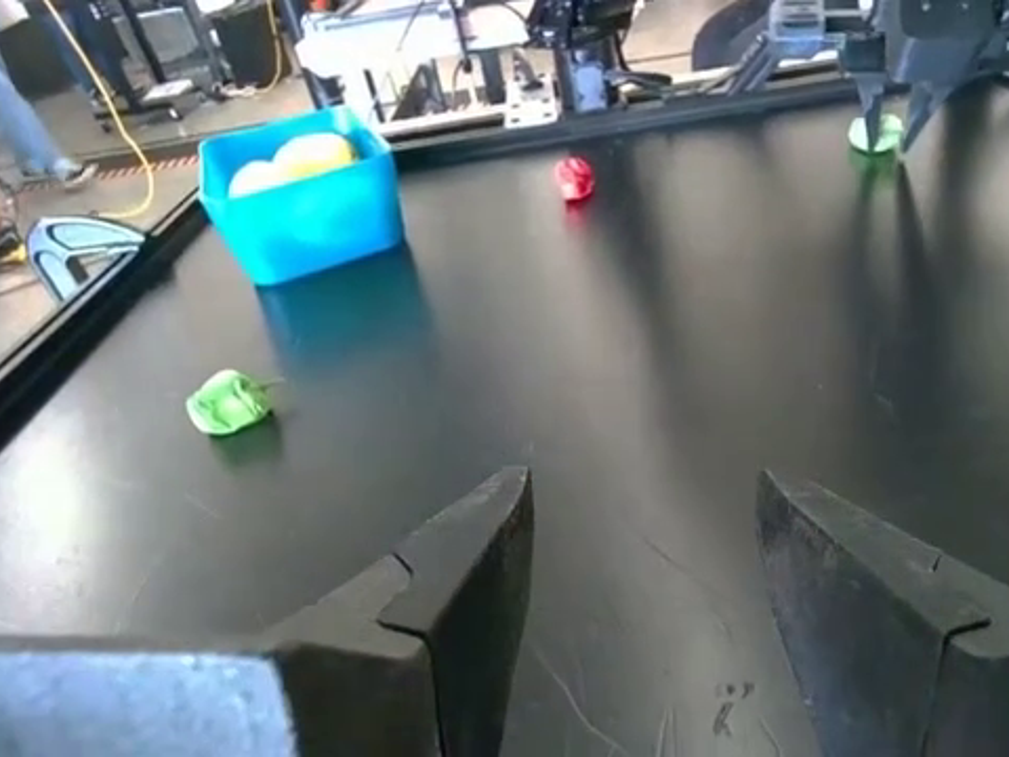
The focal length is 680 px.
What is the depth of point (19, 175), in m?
3.640
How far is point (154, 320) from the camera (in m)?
0.436
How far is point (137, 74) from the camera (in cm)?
428.7
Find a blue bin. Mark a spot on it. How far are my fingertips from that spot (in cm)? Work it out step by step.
Where the fingertips would meet: at (654, 503), depth ≈ 11.0 cm
Blue bin: at (299, 228), depth ≈ 43.8 cm
Forward = object depth − fingertip depth = 43.8 − 11.0 = 32.8 cm
Right of the fingertips ≈ -19.8 cm
Down from the fingertips ≈ -12.0 cm
Total distance = √(forward² + right² + down²) = √(32.8² + (-19.8)² + (-12.0)²) = 40.1 cm
